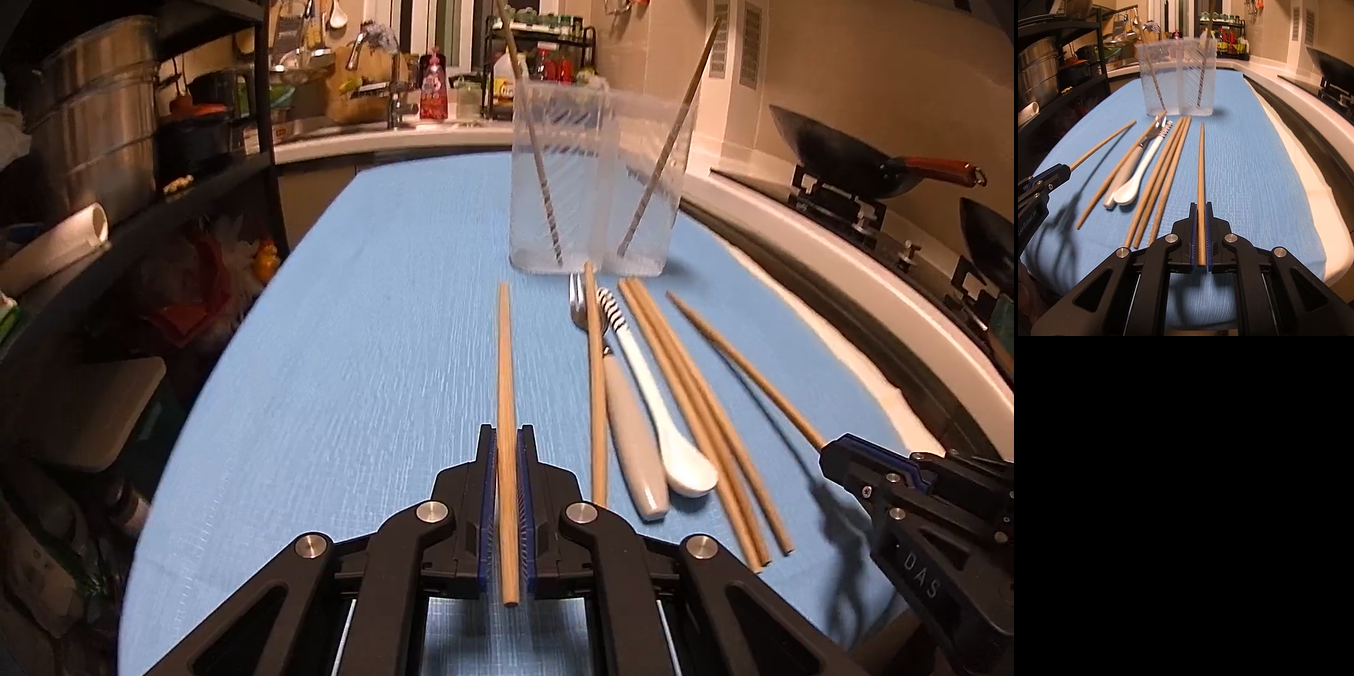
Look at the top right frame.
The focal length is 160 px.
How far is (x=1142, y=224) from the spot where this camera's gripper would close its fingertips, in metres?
0.056

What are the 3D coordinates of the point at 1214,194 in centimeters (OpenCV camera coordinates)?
(3.0, 2.8, 16.2)

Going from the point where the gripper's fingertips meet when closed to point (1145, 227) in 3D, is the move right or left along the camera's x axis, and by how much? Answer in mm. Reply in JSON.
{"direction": "left", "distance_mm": 51}

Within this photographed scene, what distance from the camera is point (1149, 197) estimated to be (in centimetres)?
16.2

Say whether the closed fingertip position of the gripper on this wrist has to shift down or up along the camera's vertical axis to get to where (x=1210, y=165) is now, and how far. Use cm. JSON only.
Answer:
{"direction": "up", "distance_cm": 4.1}

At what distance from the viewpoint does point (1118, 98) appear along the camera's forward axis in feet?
1.486

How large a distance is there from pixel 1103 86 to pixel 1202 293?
113.5 centimetres

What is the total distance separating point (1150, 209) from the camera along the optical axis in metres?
0.149

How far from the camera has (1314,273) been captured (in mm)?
81

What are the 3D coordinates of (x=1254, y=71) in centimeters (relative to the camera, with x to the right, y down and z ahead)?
(27.1, -40.0, 51.8)

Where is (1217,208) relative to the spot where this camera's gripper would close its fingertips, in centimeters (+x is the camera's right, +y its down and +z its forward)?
(1.7, 0.2, 2.1)

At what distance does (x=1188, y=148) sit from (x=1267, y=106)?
0.295m

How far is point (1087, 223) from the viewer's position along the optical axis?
0.140 metres

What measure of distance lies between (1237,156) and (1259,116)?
160 millimetres

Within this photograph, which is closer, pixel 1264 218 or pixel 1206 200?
pixel 1264 218

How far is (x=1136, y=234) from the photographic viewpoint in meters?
0.131

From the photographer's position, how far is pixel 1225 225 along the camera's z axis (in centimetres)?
9.2

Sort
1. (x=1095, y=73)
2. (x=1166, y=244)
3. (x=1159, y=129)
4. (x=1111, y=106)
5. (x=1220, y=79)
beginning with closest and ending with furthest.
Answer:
(x=1166, y=244) < (x=1159, y=129) < (x=1111, y=106) < (x=1220, y=79) < (x=1095, y=73)

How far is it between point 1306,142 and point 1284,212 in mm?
184

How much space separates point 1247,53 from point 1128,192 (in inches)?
51.98

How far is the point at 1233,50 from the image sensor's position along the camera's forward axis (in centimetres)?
101.8

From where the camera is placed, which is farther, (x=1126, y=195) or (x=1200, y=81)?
(x=1200, y=81)

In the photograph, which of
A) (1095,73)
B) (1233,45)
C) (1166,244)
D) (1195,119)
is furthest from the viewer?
(1233,45)

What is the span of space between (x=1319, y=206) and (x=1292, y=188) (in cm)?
4.3

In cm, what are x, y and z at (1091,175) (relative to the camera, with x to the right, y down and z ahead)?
(-13.3, 1.0, 19.5)

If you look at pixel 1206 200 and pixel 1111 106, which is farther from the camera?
pixel 1111 106

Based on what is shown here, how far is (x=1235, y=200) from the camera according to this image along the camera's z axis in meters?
0.154
